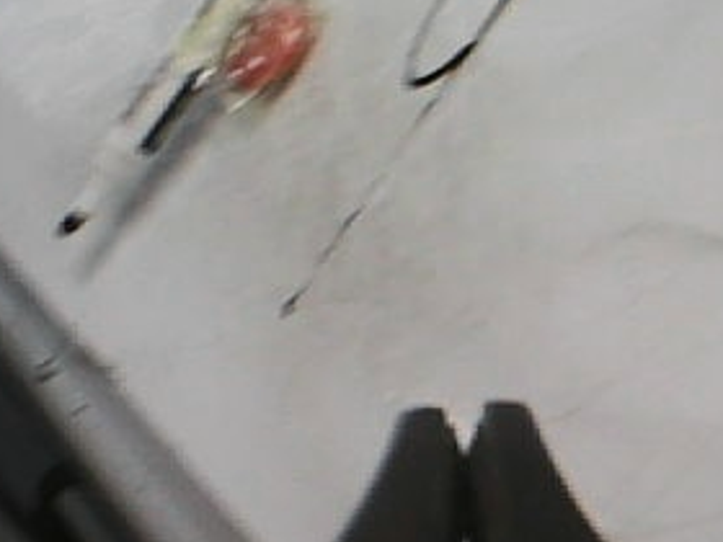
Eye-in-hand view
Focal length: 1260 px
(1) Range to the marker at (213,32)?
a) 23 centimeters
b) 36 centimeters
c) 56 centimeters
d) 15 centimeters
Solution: b
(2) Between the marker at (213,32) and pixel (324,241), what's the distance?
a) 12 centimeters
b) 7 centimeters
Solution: b
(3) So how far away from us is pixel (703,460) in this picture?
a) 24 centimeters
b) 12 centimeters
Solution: a
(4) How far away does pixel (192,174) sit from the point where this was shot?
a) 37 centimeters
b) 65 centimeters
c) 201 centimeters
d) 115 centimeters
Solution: a
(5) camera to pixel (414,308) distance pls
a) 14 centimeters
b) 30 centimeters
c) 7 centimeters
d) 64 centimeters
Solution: b
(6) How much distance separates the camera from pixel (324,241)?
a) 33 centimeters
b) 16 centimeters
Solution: a
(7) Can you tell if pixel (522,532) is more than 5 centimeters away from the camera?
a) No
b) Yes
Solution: b
